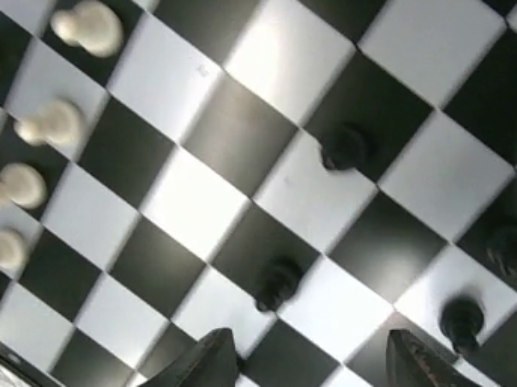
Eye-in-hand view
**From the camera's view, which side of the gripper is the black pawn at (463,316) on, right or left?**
right

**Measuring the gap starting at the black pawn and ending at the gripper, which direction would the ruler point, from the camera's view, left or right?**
left

